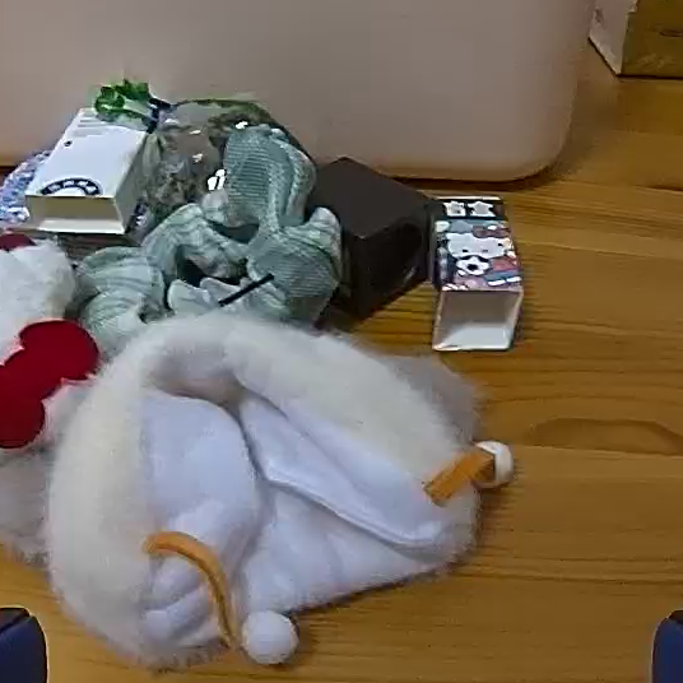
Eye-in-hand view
Query: If a hook dragged the green cloth at (227, 249) horizontally until it lined up with the picture's centre, would it move left or right?
Result: Right.
Query: If a printed copy of the photo were rotated by 180 degrees once, where would the green cloth at (227, 249) be, left or right?
Result: Right.
Query: Would a sleeve tailored to the fluffy white hat at (268, 473) be too loose on the small cartoon box at (473, 273)?
Result: Yes.
Query: Suppose the fluffy white hat at (268, 473) and the small cartoon box at (473, 273) traded containers that were each made to measure. Which would end up not fitting, the fluffy white hat at (268, 473) or the small cartoon box at (473, 273)?
Result: The fluffy white hat.
